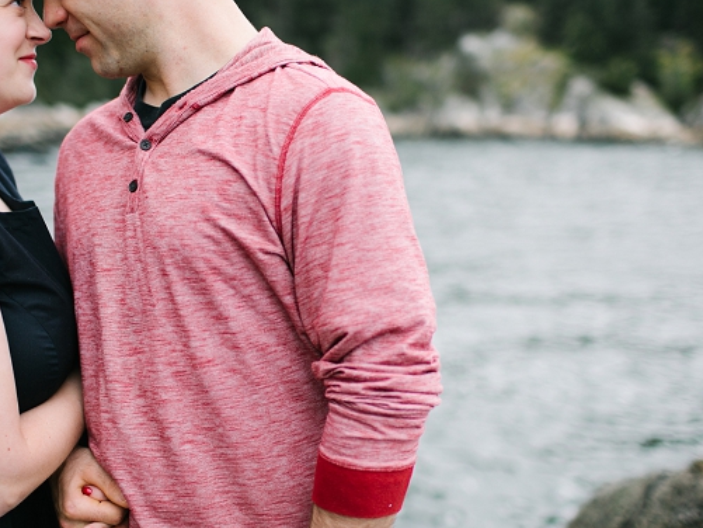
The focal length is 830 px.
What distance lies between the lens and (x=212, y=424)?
55.1 inches

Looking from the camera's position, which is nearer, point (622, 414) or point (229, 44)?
point (229, 44)

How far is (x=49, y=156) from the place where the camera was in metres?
19.1

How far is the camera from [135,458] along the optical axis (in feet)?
4.70

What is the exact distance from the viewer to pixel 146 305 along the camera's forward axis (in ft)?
4.58

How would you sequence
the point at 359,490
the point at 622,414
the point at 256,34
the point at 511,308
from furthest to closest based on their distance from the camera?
1. the point at 511,308
2. the point at 622,414
3. the point at 256,34
4. the point at 359,490

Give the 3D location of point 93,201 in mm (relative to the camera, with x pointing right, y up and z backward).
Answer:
(-464, 112, -1473)

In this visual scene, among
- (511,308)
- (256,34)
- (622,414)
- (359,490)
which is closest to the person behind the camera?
(359,490)

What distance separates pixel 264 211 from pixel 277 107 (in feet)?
0.57

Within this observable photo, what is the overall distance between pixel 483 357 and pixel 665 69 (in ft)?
136

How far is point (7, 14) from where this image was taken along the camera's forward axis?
1.47 m

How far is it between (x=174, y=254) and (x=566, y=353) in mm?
10183

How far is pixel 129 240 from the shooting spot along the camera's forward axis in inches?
54.9

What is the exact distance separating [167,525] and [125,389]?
0.25m

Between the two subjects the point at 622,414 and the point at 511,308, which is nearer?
the point at 622,414

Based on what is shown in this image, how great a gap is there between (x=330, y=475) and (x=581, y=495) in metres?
6.40

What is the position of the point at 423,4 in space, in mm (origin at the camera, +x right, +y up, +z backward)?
(4238, 15422, -50202)

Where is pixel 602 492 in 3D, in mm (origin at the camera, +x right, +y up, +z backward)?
(1169, -1064, -3856)

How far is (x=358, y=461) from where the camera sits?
1.28m

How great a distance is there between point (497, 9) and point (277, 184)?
54969 millimetres

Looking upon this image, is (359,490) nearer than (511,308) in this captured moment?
Yes

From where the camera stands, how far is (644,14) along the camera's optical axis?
163 feet

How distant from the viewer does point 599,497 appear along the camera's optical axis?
12.5 feet
